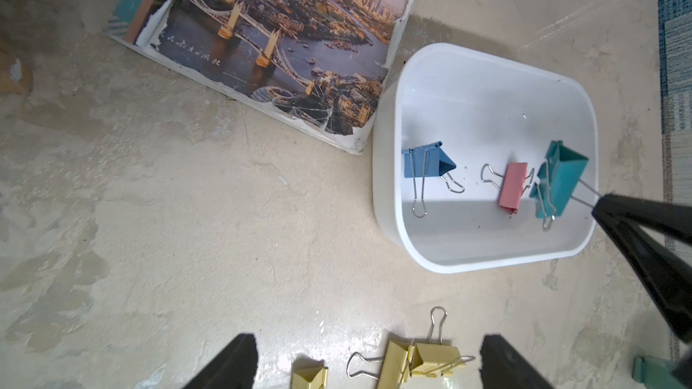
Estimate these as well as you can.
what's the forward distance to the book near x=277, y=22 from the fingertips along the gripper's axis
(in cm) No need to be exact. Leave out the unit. 17
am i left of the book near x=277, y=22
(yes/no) no
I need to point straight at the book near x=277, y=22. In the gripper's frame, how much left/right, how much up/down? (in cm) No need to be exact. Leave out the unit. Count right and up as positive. -7, 10
